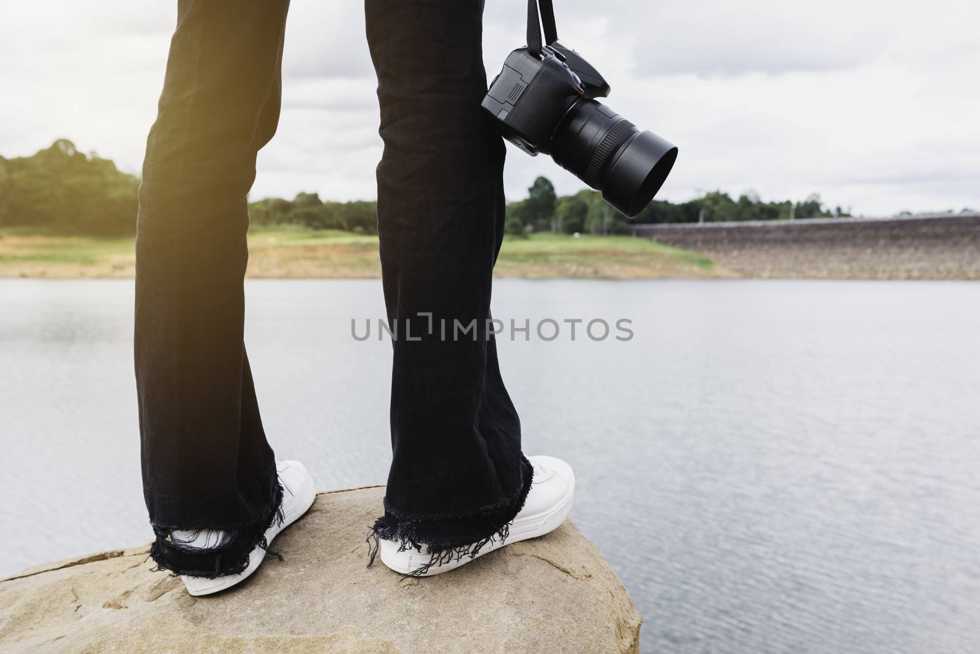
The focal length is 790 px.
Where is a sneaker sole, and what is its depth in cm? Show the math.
Location: (517, 534)
Edges: (393, 570), (569, 511)
Size in pixels = √((569 − 393)² + (570 − 511)²) = 186 px
True size ≈ 20.9 cm
Depth = focal length × true size ÷ size in pixels = 790 × 20.9 ÷ 186 = 88.8 cm
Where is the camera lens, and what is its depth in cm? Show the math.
Location: (612, 155)
Edges: (561, 121), (659, 187)
Size in pixels = √((659 − 561)² + (187 − 121)²) = 118 px
True size ≈ 10.8 cm
Depth = focal length × true size ÷ size in pixels = 790 × 10.8 ÷ 118 = 72.3 cm
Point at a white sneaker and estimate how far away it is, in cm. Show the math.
Location: (522, 526)
Edges: (396, 572), (574, 483)
Size in pixels = √((574 − 396)² + (572 − 483)²) = 199 px
True size ≈ 22.7 cm
Depth = focal length × true size ÷ size in pixels = 790 × 22.7 ÷ 199 = 90.1 cm
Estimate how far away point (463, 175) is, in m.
0.728
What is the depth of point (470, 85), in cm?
72.8
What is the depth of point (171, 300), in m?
0.732
